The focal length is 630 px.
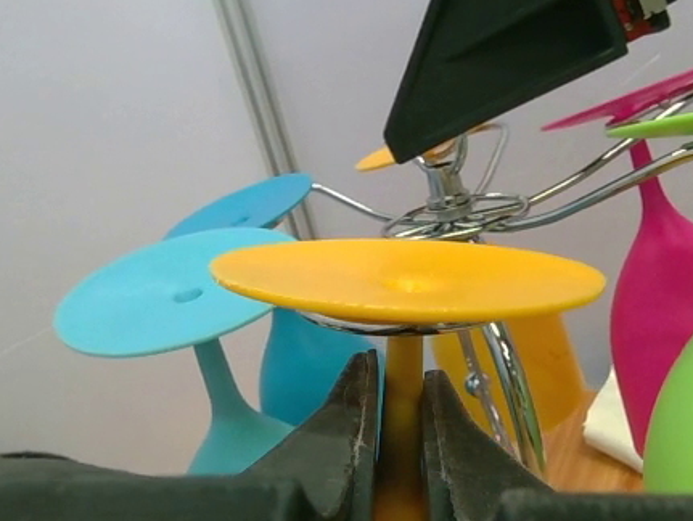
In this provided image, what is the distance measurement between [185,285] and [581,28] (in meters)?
0.146

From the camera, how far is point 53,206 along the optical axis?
2.034ft

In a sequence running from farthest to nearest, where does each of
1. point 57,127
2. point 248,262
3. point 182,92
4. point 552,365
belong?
1. point 182,92
2. point 57,127
3. point 552,365
4. point 248,262

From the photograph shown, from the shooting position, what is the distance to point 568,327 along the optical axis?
2.352ft

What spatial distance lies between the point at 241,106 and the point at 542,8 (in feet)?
2.204

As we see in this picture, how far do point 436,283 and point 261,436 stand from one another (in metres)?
0.135

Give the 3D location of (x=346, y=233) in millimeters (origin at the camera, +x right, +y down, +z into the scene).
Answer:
(2, -35, 854)

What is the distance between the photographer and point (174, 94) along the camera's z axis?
0.743m

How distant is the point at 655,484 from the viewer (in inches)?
7.57

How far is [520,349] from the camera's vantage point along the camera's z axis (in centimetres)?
31.7

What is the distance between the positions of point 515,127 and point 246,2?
1.219ft

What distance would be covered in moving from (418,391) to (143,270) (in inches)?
4.97

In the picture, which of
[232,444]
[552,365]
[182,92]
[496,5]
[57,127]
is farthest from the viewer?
[182,92]

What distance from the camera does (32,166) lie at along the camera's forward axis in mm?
606

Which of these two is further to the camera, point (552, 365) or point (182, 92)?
point (182, 92)

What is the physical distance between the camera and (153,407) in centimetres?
68.7

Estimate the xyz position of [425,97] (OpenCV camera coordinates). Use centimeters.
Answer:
(2.7, -5.5, 21.3)

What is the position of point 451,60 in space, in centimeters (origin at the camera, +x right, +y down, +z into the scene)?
(3.5, -6.6, 20.8)

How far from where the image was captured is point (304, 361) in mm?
311

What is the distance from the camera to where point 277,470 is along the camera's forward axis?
8.2 centimetres

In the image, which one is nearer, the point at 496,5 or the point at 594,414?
the point at 496,5

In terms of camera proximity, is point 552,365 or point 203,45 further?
point 203,45

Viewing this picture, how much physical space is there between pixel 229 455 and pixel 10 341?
17.12 inches
